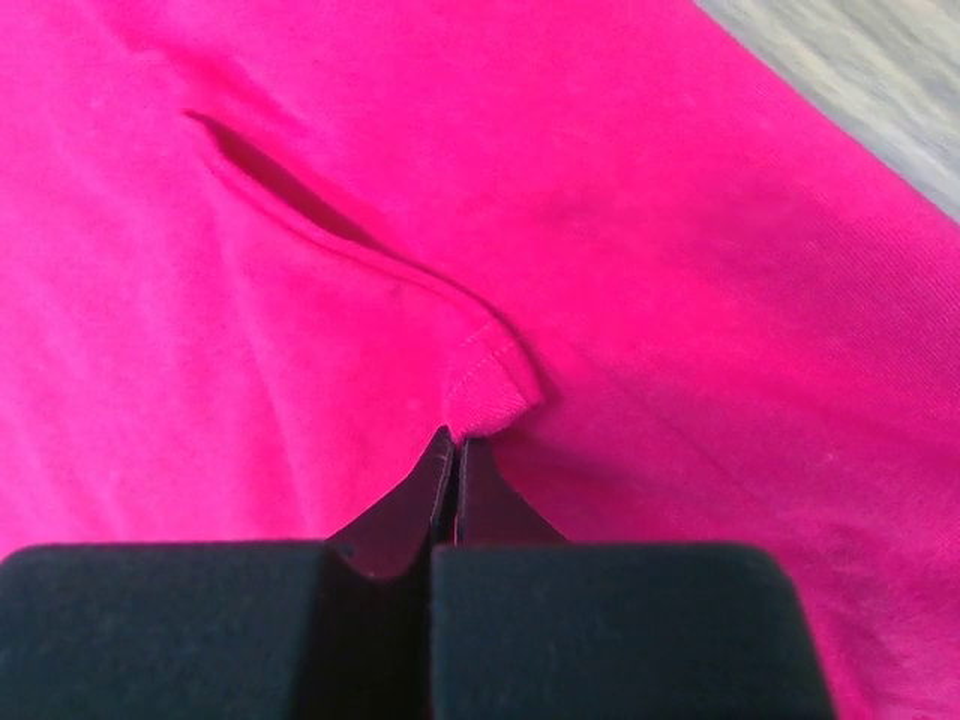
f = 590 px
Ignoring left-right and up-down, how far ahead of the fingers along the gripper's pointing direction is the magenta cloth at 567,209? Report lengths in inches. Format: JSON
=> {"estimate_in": 0.9}
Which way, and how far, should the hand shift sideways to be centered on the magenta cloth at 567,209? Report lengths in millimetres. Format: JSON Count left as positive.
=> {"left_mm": -24}
